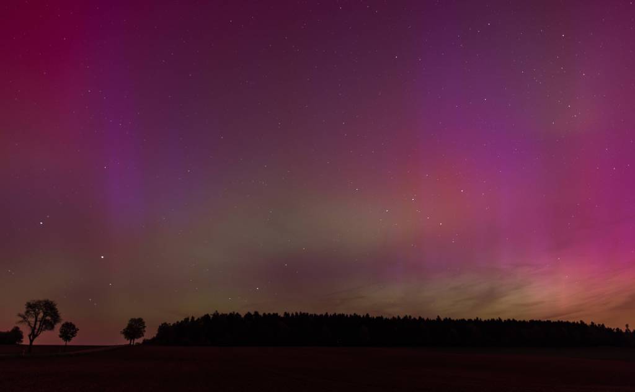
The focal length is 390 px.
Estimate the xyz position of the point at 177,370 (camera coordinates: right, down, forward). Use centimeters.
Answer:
(-1653, 2063, 4562)

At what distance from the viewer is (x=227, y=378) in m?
38.7

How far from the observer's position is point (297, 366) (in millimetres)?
54375

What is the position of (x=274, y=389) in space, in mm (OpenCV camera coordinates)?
(-3576, 16029, 32031)

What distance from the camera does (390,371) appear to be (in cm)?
5288

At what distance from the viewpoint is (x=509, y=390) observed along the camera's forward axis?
118ft

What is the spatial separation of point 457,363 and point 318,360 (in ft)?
87.0

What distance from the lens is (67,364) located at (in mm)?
50250

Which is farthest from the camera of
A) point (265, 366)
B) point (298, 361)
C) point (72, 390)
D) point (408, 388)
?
point (298, 361)

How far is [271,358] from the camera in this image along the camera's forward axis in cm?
6844

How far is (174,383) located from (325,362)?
111ft

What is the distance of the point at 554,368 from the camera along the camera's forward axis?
2496 inches

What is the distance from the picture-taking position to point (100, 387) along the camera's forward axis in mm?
31062

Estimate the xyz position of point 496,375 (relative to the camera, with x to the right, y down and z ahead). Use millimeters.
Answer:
(23767, 23850, 51281)

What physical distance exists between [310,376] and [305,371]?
581cm

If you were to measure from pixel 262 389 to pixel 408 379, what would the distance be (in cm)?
1867

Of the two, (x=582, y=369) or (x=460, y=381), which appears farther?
(x=582, y=369)

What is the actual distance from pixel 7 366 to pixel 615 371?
86.0 m

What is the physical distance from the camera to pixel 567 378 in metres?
49.4

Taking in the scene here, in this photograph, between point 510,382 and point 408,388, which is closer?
point 408,388

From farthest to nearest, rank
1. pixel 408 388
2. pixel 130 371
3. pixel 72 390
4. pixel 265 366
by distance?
pixel 265 366 → pixel 130 371 → pixel 408 388 → pixel 72 390

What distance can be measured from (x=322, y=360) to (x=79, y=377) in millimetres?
40556
